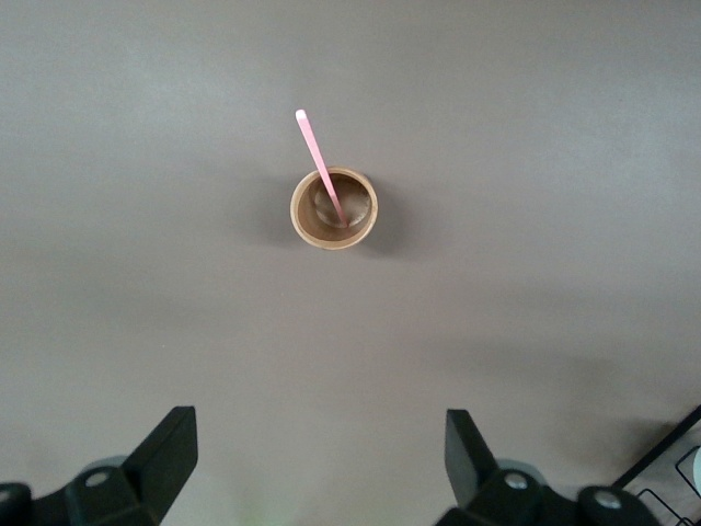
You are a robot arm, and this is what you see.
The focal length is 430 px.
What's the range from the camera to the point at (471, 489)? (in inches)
about 4.6 in

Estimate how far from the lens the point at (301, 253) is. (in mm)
about 545 mm

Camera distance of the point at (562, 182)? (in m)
about 0.506 m

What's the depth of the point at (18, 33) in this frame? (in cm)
about 50.6 cm

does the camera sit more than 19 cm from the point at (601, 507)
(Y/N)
N

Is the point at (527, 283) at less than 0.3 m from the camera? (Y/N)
N

